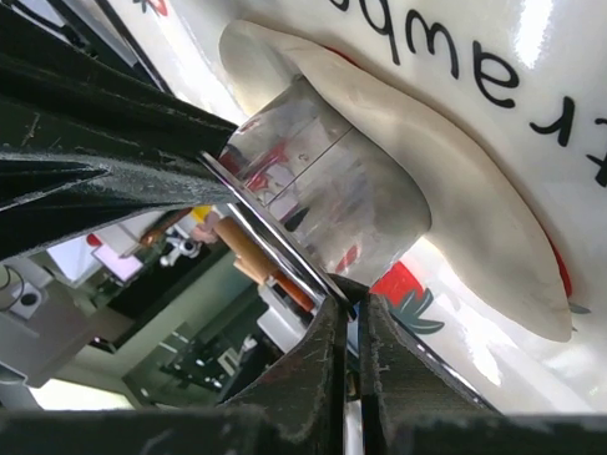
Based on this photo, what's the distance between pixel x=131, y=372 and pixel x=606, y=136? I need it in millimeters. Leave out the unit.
4546
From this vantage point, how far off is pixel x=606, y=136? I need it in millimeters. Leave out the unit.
67
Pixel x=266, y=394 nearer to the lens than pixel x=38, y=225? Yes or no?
yes
